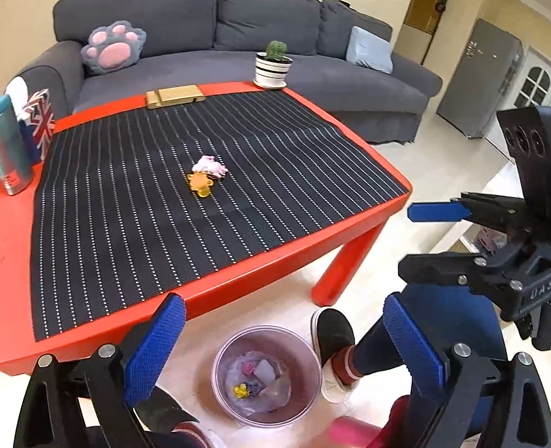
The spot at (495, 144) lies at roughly 2.820 metres from the camera.
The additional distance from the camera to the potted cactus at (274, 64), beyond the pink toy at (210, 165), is 0.212 metres.
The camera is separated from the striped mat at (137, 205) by 0.280 metres.
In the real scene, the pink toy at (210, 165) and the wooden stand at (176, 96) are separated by 0.273 metres, point to point.
